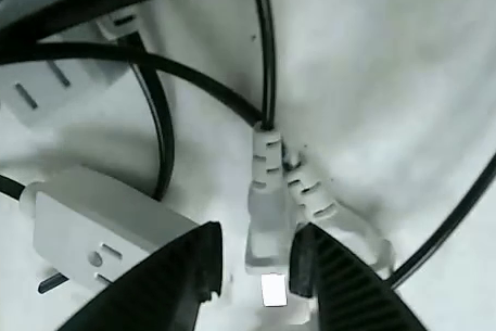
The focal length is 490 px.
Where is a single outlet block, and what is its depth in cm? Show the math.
Pixel: (99, 230)
Edge pixels: (69, 279), (124, 184)
Apparent size = √((124 − 69)² + (279 − 184)²) = 110 px
Real size ≈ 3.3 cm
Distance from the camera = focal length × real size ÷ apparent size = 490 × 3.3 ÷ 110 = 14.7 cm
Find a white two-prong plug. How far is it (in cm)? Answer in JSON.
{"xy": [265, 215], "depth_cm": 13.0}
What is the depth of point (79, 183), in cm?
14.2
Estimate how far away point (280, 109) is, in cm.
13.1
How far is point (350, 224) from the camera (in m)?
0.14
